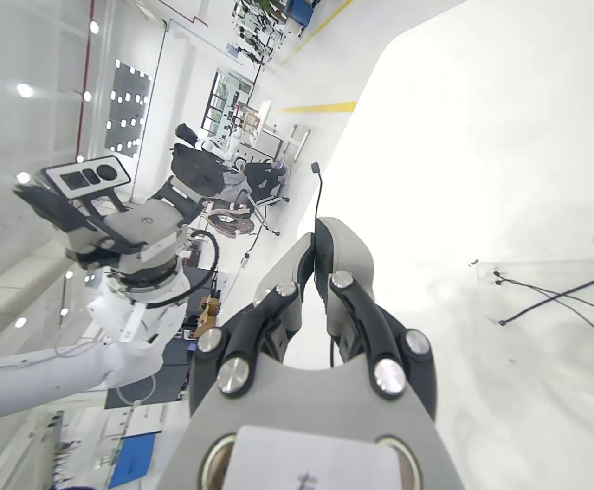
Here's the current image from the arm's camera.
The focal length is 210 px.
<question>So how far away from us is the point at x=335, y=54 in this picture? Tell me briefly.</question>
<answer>Roughly 2.70 m from the viewpoint.</answer>
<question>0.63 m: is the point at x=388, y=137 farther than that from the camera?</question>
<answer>no</answer>
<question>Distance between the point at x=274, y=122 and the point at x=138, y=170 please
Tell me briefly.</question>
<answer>It comes to 4.42 m.</answer>
